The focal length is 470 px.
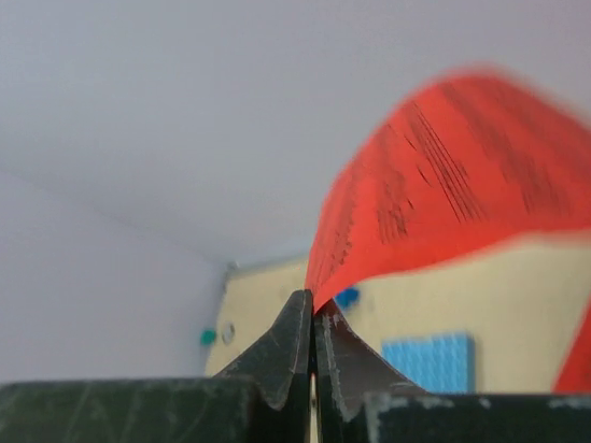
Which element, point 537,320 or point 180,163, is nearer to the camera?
point 537,320

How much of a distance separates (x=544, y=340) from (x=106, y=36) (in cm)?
56.6

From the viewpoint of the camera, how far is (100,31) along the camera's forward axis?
507 millimetres

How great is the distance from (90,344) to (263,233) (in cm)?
39.7

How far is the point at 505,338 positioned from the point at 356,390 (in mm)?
504

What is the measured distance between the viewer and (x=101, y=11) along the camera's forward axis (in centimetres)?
48.1

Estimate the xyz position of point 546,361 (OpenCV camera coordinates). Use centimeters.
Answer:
(26.0, 14.6, 46.5)

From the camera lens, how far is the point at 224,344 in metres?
0.97

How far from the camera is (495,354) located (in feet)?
1.67

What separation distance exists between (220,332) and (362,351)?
949mm

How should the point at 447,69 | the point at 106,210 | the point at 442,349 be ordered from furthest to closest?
1. the point at 106,210
2. the point at 442,349
3. the point at 447,69

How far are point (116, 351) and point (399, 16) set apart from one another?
817mm

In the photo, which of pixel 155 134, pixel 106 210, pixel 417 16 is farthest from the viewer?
pixel 106 210

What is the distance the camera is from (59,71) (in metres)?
0.58

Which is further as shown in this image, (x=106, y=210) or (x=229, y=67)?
(x=106, y=210)

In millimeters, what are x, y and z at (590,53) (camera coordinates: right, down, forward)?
(248, -141, 383)

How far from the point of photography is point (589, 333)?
1.364ft

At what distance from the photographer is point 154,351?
3.209ft

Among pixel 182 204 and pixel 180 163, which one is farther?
pixel 182 204

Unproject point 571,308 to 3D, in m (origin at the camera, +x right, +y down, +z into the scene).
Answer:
(0.288, 0.090, 0.468)

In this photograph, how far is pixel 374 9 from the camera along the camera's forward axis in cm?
39.9

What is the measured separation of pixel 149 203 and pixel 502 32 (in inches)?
26.82

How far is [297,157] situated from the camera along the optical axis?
627 millimetres
